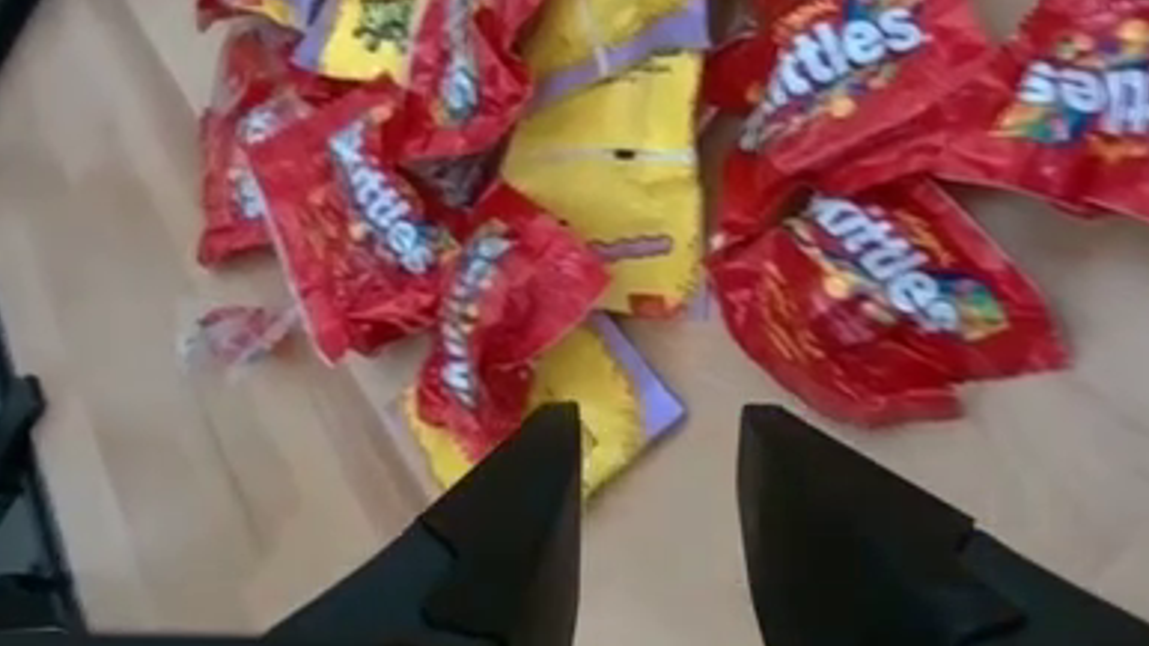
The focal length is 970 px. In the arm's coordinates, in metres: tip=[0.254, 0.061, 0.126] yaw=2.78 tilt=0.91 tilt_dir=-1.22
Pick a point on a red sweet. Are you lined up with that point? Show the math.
Red sweet: pixel (1135, 111)
Going straight down, the gripper lands at: (1025, 489)
Error right in the picture ≈ 0.036 m
Error up in the picture ≈ 0.072 m
Picture right, in the arm's axes = (cos(yaw), sin(yaw)) = (cos(2.78), sin(2.78)) = (-0.935, 0.354)
Picture up, in the arm's axes = (-sin(yaw), cos(yaw)) = (-0.354, -0.935)
Move = error right · picture right + error up · picture up = 0.036 · (-0.935, 0.354) + 0.072 · (-0.354, -0.935) = (-0.059, -0.055) m
Target = tip + move = (0.254, 0.061) + (-0.059, -0.055) = (0.195, 0.006) m
Distance to move = √((-0.059)² + (-0.055)²) = 0.081 m
Lined up (within 0.02 m)? 0.081 ≥ 0.02, so no
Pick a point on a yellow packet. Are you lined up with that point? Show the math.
Yellow packet: pixel (623, 10)
Going straight down, the gripper lands at: (1025, 489)
Error right in the picture ≈ -0.075 m
Error up in the picture ≈ 0.127 m
Picture right, in the arm's axes = (cos(yaw), sin(yaw)) = (cos(2.78), sin(2.78)) = (-0.935, 0.354)
Picture up, in the arm's axes = (-sin(yaw), cos(yaw)) = (-0.354, -0.935)
Move = error right · picture right + error up · picture up = -0.075 · (-0.935, 0.354) + 0.127 · (-0.354, -0.935) = (0.025, -0.145) m
Target = tip + move = (0.254, 0.061) + (0.025, -0.145) = (0.279, -0.084) m
Distance to move = √(0.025² + (-0.145)²) = 0.147 m
Lined up (within 0.02 m)? 0.147 ≥ 0.02, so no
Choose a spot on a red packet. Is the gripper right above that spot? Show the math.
Red packet: pixel (361, 242)
Going straight down, the gripper lands at: (1025, 489)
Error right in the picture ≈ -0.180 m
Error up in the picture ≈ 0.083 m
Picture right, in the arm's axes = (cos(yaw), sin(yaw)) = (cos(2.78), sin(2.78)) = (-0.935, 0.354)
Picture up, in the arm's axes = (-sin(yaw), cos(yaw)) = (-0.354, -0.935)
Move = error right · picture right + error up · picture up = -0.180 · (-0.935, 0.354) + 0.083 · (-0.354, -0.935) = (0.139, -0.141) m
Target = tip + move = (0.254, 0.061) + (0.139, -0.141) = (0.393, -0.080) m
Distance to move = √(0.139² + (-0.141)²) = 0.198 m
Lined up (within 0.02 m)? 0.198 ≥ 0.02, so no
